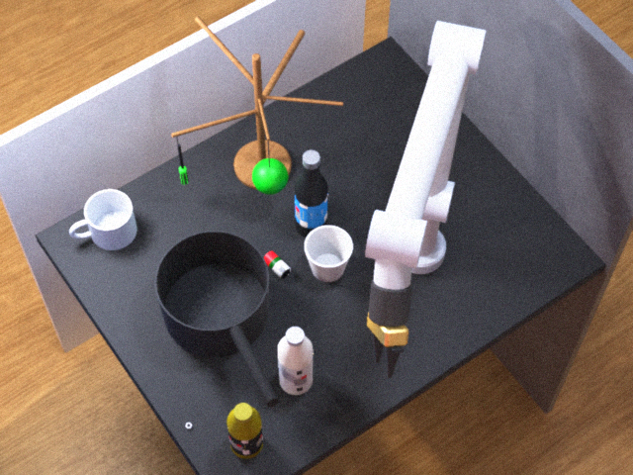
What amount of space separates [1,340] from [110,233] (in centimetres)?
88.7

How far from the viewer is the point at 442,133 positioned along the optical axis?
186.1cm

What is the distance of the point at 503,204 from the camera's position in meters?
2.348

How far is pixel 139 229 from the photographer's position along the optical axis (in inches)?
91.20

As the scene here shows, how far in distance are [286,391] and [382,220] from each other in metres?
0.484

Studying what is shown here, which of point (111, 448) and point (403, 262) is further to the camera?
point (111, 448)

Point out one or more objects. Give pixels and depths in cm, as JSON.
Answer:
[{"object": "bottle", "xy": [245, 430], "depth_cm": 199.4}, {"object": "pot", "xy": [217, 298], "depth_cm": 223.8}]

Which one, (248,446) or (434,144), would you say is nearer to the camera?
(434,144)

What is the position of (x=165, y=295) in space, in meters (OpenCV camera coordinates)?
(-0.276, 0.106, 2.224)

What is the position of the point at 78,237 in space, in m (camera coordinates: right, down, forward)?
(-0.445, 0.001, 2.275)

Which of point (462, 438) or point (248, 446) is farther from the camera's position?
point (462, 438)

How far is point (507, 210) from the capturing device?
2.342 m

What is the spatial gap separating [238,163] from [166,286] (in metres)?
0.307

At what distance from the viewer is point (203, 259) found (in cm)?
225.6

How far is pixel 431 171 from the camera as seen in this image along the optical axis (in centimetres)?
184.0

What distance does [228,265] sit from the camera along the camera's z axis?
227.2 centimetres

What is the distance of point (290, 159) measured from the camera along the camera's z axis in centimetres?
238.3

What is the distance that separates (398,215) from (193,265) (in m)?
0.580
